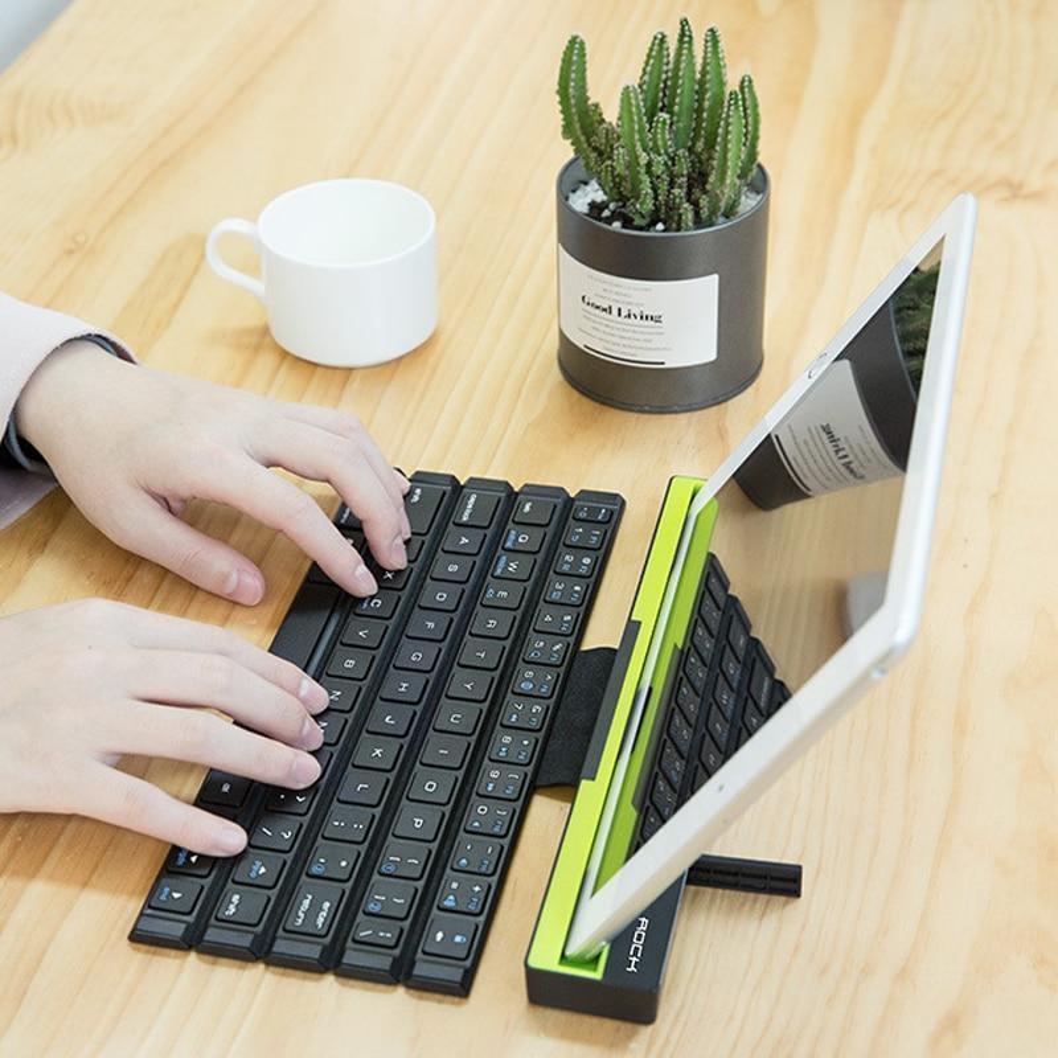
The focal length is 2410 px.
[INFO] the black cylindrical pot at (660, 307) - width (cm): 9
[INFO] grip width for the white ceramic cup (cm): 8
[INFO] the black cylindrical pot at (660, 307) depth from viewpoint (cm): 100
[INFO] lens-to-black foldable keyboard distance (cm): 87
